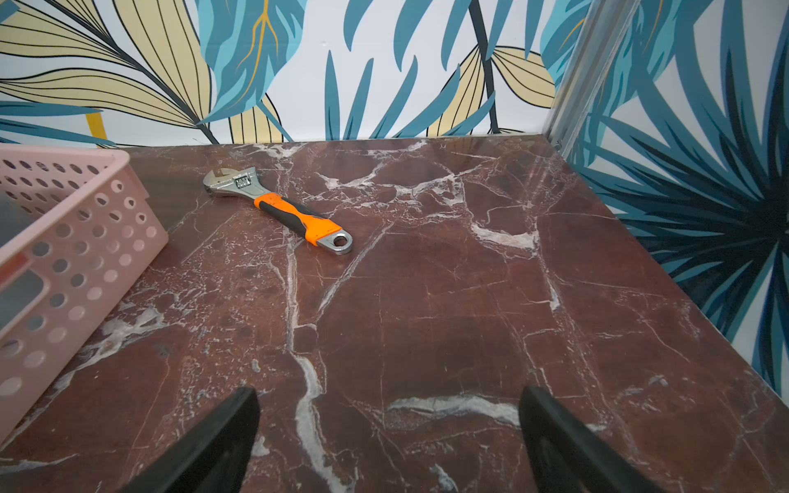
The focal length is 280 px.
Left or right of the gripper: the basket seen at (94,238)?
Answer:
Left
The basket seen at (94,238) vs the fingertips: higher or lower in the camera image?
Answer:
Higher
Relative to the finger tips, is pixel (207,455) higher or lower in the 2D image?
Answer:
Lower
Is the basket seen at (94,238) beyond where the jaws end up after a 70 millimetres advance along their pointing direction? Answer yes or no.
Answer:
Yes
